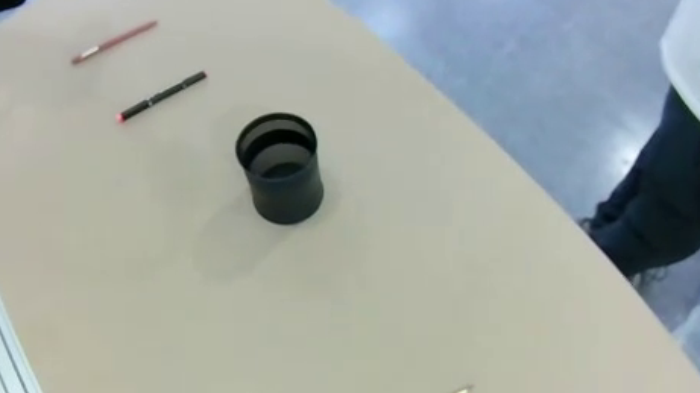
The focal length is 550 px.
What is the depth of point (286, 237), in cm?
60.8
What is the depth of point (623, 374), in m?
0.50
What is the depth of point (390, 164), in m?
0.63
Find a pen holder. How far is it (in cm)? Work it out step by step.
Position in the image: (277, 143)
Endpoints: (265, 115), (302, 219)
Span in the image = √((302 - 265)² + (219 - 115)²) = 110 px
Real span ≈ 12.0 cm
Distance = focal length · real span / span in the image = 550 · 12.0 / 110 = 60.0 cm
